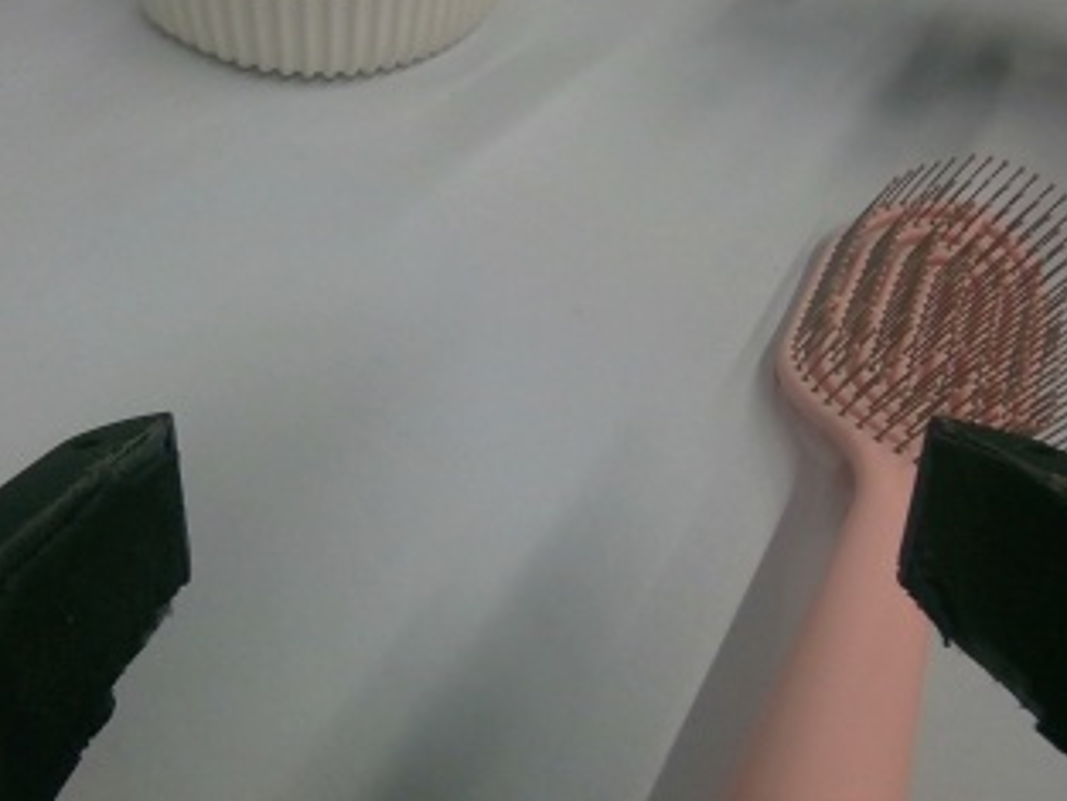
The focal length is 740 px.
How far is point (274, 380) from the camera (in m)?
0.185
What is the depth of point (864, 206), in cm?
26.6
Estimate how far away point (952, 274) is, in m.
0.226
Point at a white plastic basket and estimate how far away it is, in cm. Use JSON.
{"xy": [308, 28], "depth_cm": 23.5}
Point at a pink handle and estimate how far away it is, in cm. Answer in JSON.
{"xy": [830, 748], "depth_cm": 12.7}
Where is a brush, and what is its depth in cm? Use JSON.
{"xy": [935, 328], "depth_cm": 21.2}
